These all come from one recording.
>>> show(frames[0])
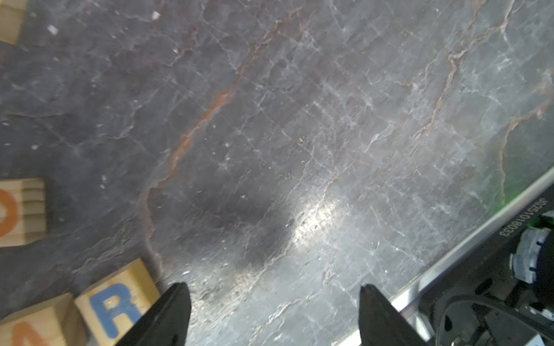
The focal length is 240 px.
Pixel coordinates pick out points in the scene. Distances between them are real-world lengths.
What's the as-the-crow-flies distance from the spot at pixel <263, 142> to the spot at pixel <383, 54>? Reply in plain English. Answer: Approximately 97mm.
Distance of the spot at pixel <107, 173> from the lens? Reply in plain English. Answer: The camera is 132mm from the spot at pixel <107, 173>.
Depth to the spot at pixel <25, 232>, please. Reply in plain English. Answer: Maybe 116mm.
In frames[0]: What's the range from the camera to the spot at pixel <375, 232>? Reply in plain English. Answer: Close to 164mm.
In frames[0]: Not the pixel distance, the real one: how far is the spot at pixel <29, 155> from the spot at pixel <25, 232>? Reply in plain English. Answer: The distance is about 38mm.
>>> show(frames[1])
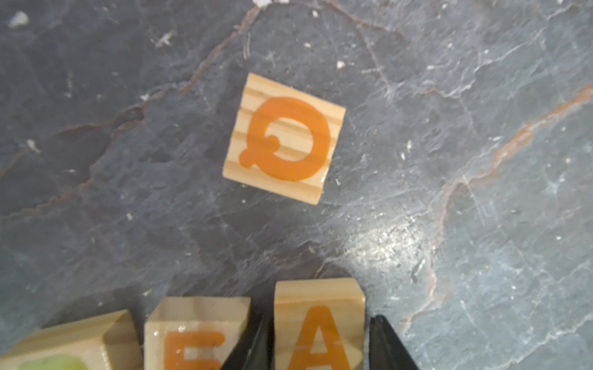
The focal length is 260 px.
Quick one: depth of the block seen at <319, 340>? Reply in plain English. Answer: Looks like 84mm.
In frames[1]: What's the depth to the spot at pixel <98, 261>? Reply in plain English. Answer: It's roughly 93mm from the lens.
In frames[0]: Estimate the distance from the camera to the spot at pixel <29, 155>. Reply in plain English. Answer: Its depth is about 125mm.
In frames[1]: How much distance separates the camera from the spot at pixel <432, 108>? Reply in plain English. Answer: Somewhere near 92mm.
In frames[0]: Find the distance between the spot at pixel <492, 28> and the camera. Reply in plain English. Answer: Maybe 173mm.
